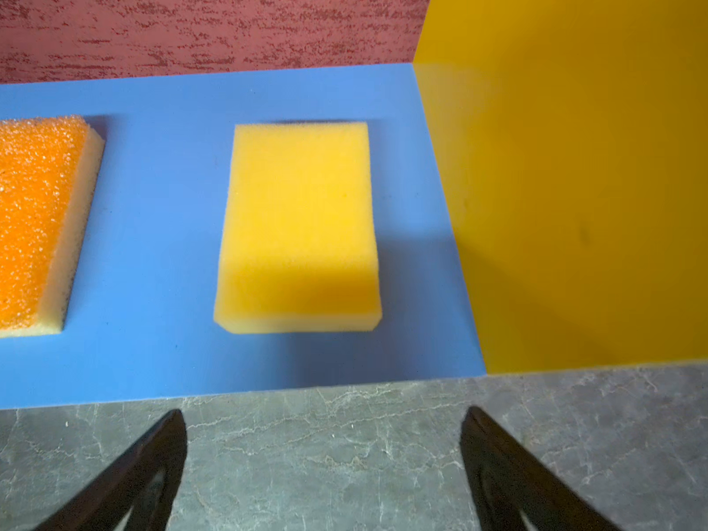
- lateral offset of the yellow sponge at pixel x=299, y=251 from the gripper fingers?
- Something like 0.4 inches to the left.
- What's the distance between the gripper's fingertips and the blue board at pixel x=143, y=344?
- It's 4.0 inches.
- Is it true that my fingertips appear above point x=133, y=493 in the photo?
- Yes.
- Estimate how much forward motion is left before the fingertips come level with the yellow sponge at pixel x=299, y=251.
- Looks like 2.2 inches.
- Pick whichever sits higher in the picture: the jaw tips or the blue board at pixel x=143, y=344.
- The blue board at pixel x=143, y=344 is higher in the picture.
